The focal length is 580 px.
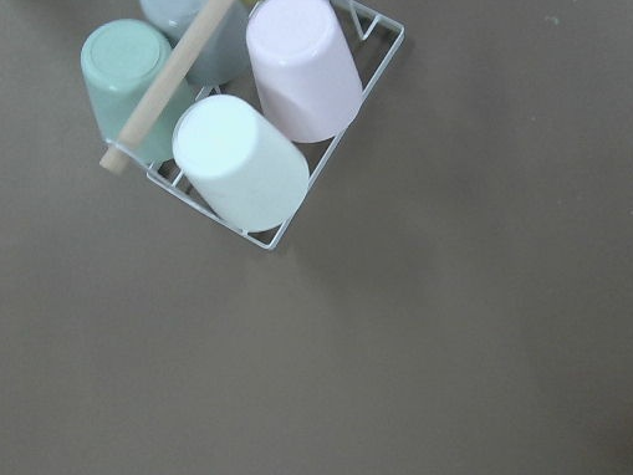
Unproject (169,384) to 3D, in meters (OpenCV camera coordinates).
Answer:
(-0.123, 0.124, 0.482)

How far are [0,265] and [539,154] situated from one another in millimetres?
479

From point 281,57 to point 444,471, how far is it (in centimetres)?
32.7

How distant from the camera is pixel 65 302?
19.89 inches

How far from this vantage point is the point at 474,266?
1.538 feet

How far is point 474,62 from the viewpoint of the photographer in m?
0.498

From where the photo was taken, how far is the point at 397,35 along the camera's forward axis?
51.1 centimetres

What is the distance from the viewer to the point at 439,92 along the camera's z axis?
0.498 meters

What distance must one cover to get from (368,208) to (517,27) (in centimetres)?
20.2

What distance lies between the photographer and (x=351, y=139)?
0.500 metres

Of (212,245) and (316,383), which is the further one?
(212,245)

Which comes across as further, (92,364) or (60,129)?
(60,129)

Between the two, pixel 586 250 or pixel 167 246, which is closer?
pixel 586 250

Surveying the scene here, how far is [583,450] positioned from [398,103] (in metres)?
0.312

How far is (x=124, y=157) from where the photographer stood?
337 mm

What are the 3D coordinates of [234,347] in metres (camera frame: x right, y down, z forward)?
(-0.069, 0.092, 0.481)

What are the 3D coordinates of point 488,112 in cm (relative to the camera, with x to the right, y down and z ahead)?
(14.4, -10.5, 48.9)

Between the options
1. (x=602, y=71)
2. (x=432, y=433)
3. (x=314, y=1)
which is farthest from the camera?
(x=602, y=71)

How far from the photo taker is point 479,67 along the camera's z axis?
497mm

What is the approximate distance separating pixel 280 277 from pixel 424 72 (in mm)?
216

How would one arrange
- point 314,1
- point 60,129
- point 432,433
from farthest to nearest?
point 60,129 > point 432,433 > point 314,1

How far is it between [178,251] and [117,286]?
0.062 meters

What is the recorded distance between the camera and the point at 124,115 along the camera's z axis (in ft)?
1.222
